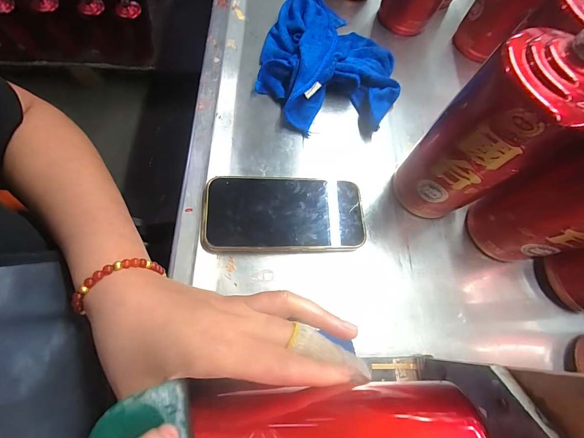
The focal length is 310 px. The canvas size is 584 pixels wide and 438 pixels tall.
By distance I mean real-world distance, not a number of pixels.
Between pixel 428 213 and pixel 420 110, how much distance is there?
15.4 centimetres

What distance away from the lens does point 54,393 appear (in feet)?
0.609

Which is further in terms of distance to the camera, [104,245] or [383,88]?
[383,88]

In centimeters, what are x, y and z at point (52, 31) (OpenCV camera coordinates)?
(-78.7, -61.5, 96.9)

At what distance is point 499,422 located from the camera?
0.189 meters

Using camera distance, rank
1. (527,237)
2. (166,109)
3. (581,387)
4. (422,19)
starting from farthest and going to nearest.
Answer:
(166,109), (422,19), (527,237), (581,387)

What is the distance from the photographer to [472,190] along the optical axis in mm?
262

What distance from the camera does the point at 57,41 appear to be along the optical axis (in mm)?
992

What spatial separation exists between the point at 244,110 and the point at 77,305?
26.4cm

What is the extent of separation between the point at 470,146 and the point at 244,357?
213 mm

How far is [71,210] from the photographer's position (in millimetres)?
225

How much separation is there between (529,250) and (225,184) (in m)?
0.294

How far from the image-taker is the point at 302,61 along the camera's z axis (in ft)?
1.133

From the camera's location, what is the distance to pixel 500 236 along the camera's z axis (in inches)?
11.75

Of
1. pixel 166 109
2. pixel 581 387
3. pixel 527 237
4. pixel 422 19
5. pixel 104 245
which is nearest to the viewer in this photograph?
pixel 581 387

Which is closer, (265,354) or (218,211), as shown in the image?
(265,354)

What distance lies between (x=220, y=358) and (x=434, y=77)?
0.442m

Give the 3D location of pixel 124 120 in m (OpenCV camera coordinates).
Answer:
(-0.635, -0.373, 1.131)

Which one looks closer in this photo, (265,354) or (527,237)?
(265,354)

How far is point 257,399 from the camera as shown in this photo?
185 mm

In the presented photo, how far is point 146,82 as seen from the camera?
1.112 metres

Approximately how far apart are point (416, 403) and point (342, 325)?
5.8cm

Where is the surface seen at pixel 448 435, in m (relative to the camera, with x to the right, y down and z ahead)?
(0.081, 0.112, 0.163)
